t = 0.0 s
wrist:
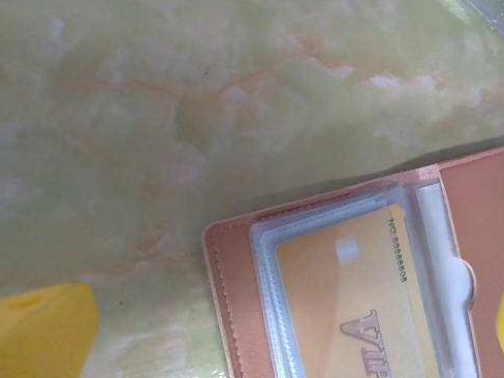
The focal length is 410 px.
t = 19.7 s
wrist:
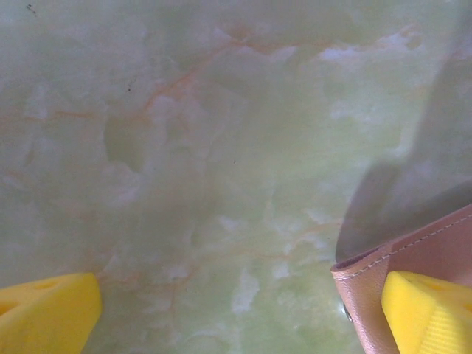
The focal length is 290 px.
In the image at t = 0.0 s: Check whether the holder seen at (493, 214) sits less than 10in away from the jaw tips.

Yes.

